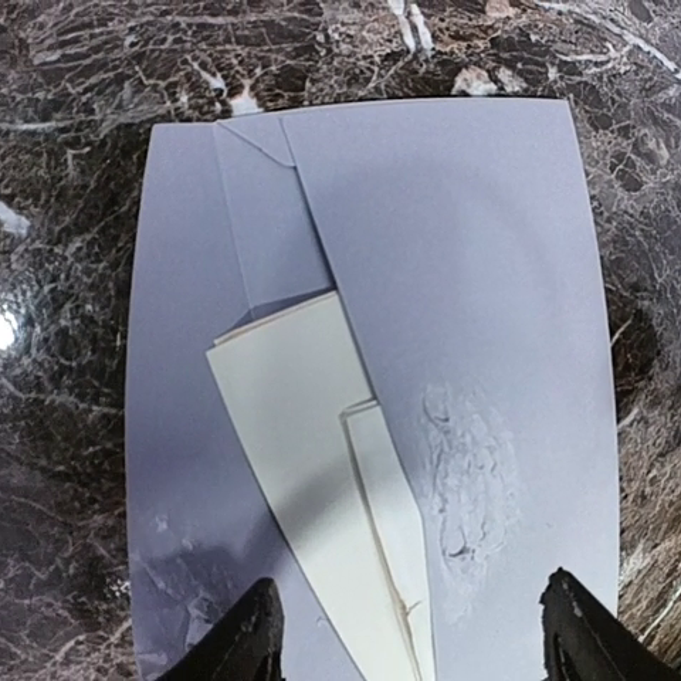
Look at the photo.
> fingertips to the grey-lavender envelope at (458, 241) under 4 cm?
No.
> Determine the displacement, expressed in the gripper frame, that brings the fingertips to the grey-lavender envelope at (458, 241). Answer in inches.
0.5 in to the right / 2.3 in up / 2.6 in forward.
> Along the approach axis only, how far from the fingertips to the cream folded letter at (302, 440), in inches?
~1.3 in.
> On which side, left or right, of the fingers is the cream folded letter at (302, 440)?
Left.
